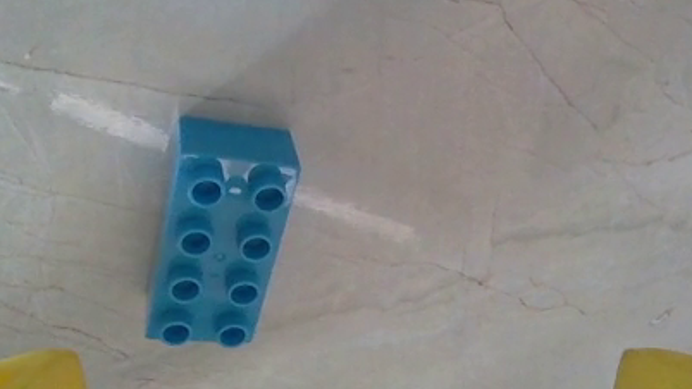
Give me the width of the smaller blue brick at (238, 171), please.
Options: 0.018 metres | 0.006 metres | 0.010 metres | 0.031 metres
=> 0.031 metres
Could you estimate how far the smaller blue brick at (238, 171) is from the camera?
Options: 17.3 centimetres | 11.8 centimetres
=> 17.3 centimetres
